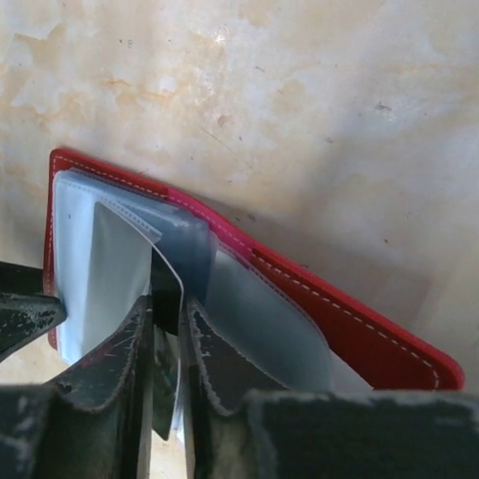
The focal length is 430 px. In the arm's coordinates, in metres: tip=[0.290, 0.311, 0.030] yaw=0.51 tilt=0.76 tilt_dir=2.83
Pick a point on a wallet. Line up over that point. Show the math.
Wallet: pixel (129, 229)
Spot straight below the gripper: (169, 301)
Gap right in the image ≈ -0.023 m
Gap up in the image ≈ 0.020 m
Image right, in the arm's axes = (cos(yaw), sin(yaw)) = (cos(0.51), sin(0.51)) = (0.873, 0.488)
Image up, in the arm's axes = (-sin(yaw), cos(yaw)) = (-0.488, 0.873)
Move = gap right × image right + gap up × image up = -0.023 × (0.873, 0.488) + 0.020 × (-0.488, 0.873) = (-0.030, 0.006) m
Target = tip + move = (0.290, 0.311) + (-0.030, 0.006) = (0.260, 0.317) m
Length of the move = √((-0.030)² + 0.006²) = 0.031 m
Lined up to begin with (within 0.02 m)? 0.031 ≥ 0.02, so no
